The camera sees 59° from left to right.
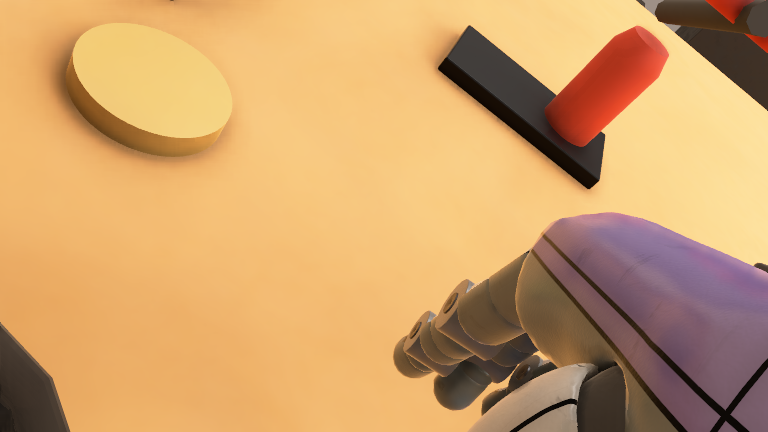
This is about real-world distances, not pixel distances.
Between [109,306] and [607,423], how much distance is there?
0.210 metres

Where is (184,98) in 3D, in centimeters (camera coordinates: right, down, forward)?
(-9.4, -5.5, 31.9)

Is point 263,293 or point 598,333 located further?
point 263,293

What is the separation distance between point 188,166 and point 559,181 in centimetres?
29.4

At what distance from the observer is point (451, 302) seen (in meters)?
0.178

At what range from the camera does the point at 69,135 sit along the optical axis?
0.939 feet

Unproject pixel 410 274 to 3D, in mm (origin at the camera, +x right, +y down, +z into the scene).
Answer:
(14, 30, 350)

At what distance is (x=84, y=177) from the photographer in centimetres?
27.7

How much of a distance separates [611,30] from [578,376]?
819 millimetres

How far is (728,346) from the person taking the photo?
0.071 meters

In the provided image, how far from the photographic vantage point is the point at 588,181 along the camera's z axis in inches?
20.40

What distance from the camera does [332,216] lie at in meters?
0.345

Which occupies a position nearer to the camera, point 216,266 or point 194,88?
point 216,266

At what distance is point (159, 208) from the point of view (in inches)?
11.35

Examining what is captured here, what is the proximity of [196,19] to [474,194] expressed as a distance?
0.196m

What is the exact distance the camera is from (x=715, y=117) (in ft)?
2.766

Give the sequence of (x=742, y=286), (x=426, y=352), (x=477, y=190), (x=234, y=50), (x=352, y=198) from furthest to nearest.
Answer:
(x=477, y=190), (x=234, y=50), (x=352, y=198), (x=426, y=352), (x=742, y=286)

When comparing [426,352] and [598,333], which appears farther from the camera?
[426,352]

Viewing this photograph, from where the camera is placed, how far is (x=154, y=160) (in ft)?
0.995

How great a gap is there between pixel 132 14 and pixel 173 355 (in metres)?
0.198

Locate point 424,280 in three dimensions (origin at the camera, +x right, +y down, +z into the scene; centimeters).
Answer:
(2.1, 3.4, 35.3)

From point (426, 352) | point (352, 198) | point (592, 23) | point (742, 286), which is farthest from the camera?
point (592, 23)

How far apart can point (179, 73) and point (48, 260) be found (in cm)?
12.0
